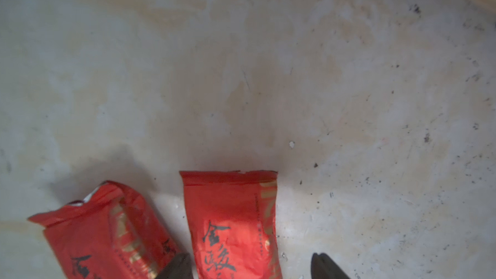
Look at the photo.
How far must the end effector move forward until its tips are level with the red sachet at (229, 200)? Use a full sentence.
Along where the gripper points, the separation between its tips and the red sachet at (229, 200) is 0.8 inches.

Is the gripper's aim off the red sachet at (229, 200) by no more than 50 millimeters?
yep

